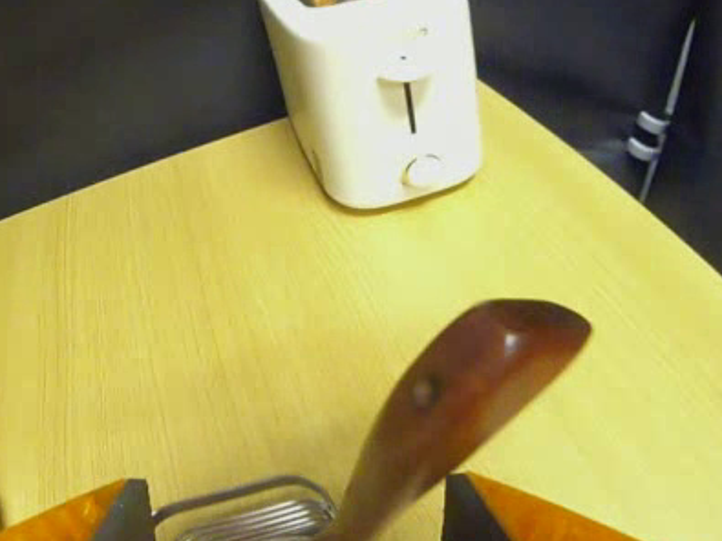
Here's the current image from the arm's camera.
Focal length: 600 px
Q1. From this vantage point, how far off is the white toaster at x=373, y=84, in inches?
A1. Approximately 13.9 in

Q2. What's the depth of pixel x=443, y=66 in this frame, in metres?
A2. Approximately 0.355 m

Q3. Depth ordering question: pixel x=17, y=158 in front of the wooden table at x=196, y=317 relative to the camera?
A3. No

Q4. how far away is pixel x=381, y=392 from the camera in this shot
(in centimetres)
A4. Approximately 33.0 cm

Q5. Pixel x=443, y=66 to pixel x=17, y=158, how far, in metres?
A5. Approximately 0.386 m

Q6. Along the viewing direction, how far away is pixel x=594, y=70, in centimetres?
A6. Approximately 58.2 cm

